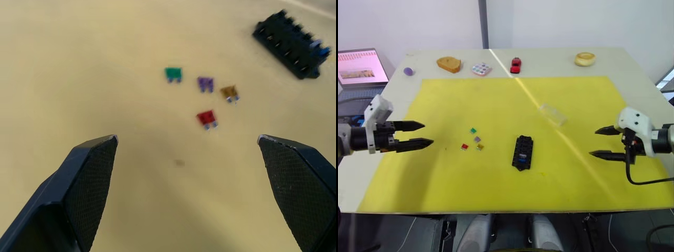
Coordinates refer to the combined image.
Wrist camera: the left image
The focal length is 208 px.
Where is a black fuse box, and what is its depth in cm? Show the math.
Pixel: (292, 44)
Endpoints: (279, 60), (303, 31)
Span in pixels = sqrt((303 - 279)^2 + (60 - 31)^2) = 38 px
Actual span: about 4.7 cm
Depth = focal length * actual span / span in pixels = 208 * 4.7 / 38 = 25.7 cm
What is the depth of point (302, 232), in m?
0.069
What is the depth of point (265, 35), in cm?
27.8
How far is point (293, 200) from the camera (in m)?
0.075
